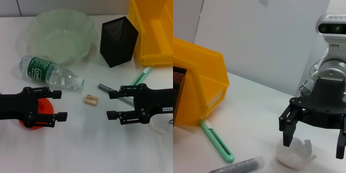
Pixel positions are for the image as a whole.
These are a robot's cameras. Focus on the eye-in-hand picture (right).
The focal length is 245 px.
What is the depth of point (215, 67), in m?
0.531
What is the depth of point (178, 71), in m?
0.391
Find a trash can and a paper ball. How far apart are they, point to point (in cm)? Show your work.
Trash can: at (194, 76), depth: about 40.4 cm
Paper ball: at (294, 154), depth: about 42.5 cm
Offset in the image plane: about 21.4 cm
Depth offset = 42.5 - 40.4 = 2.1 cm
Straight-line distance = sqrt(offset in the image plane^2 + depth offset^2) = sqrt(21.4^2 + 2.1^2) = 21.5 cm
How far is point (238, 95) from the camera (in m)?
0.667
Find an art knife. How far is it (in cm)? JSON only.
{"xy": [216, 141], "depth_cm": 41.1}
